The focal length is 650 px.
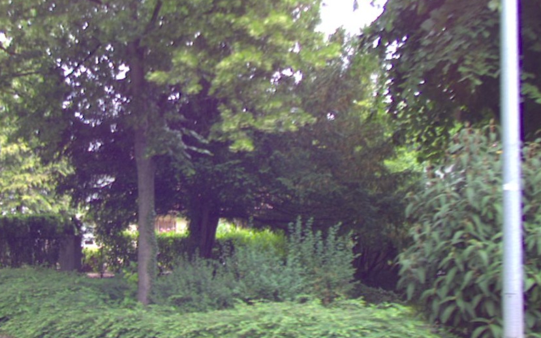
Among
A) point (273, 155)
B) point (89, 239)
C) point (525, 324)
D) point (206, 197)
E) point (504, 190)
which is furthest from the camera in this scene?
point (89, 239)

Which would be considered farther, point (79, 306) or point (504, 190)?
point (79, 306)

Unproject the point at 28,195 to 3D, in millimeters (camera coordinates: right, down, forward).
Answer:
(-9226, 913, 23777)

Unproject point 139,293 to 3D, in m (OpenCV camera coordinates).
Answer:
(-2.19, 2.03, 10.68)

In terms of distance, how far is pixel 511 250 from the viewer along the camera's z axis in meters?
7.65

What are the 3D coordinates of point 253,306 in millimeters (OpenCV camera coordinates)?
(-221, 1703, 8376)

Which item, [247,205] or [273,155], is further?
[247,205]

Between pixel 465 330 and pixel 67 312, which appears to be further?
pixel 67 312

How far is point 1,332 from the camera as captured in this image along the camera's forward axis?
9.57 meters

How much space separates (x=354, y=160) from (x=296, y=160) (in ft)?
4.60

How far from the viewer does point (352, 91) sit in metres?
14.8

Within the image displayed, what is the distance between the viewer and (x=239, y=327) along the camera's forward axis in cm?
773

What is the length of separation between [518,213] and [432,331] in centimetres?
167

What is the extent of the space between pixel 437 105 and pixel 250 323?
25.0ft

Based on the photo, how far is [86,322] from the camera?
343 inches

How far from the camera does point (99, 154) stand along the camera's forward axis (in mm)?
14021

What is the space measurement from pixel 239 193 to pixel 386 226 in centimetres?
365

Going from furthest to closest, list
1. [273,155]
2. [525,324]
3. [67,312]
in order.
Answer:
[273,155] > [67,312] > [525,324]

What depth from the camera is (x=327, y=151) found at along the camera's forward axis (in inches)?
550

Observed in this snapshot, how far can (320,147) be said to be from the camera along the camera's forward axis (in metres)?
16.5

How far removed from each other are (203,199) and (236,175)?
2452mm

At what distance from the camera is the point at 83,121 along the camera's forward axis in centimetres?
1414

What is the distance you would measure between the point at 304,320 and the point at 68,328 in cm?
342
